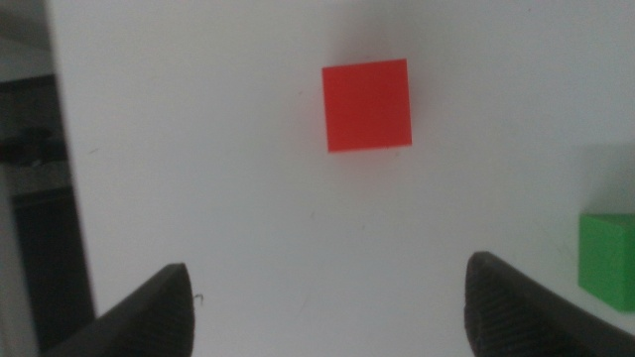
Operator: Put a dot at the midpoint of the green cube at [607, 229] and the red cube at [367, 98]: is the green cube at [607, 229] to the dot's right or left?
Robot: right
Operator: Splitting the photo down the middle, which half would be wrong to throw away if the green cube at [607, 229] is needed, right or left?
Robot: right
